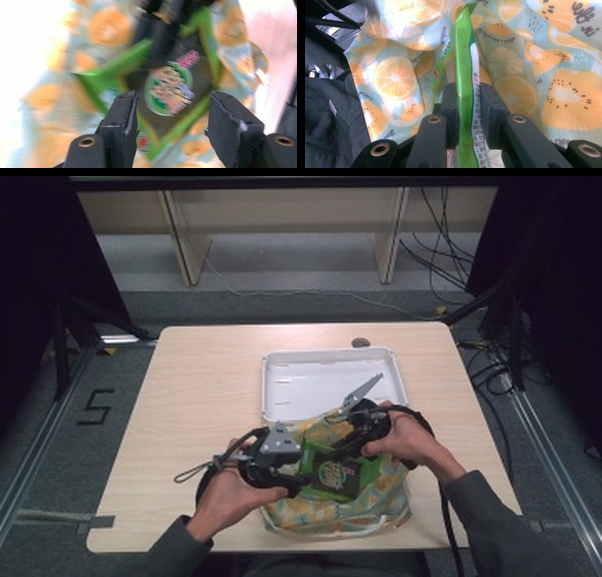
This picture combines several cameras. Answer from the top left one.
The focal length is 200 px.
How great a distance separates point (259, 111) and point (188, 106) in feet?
0.306

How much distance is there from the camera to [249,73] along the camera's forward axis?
20.0cm

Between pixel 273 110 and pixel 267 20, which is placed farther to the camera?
pixel 267 20

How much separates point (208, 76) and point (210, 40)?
3.6 centimetres

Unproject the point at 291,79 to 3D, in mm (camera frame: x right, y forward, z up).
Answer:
(185, 251, 7)

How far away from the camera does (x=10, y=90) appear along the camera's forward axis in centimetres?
25.8

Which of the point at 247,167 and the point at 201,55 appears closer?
the point at 247,167

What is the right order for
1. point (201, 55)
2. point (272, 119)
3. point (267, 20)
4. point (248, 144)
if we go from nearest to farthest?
point (248, 144), point (201, 55), point (272, 119), point (267, 20)

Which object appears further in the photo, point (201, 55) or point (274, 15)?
point (274, 15)

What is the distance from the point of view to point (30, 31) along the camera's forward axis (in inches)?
12.21

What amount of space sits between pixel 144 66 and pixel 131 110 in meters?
0.093

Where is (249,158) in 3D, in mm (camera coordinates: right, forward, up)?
(38, 73, -28)

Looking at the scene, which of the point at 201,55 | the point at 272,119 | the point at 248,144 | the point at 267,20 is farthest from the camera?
the point at 267,20

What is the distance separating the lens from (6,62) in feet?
0.920

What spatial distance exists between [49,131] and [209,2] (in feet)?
0.582

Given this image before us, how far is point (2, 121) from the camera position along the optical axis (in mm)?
236

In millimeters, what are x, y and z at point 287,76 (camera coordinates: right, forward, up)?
(180, 253, 9)

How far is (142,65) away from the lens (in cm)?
17.5

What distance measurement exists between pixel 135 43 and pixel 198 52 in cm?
6.3

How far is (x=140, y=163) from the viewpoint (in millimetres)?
193

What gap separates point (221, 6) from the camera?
0.203m

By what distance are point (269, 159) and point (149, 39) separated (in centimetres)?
12.9

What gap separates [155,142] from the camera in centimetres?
19.6
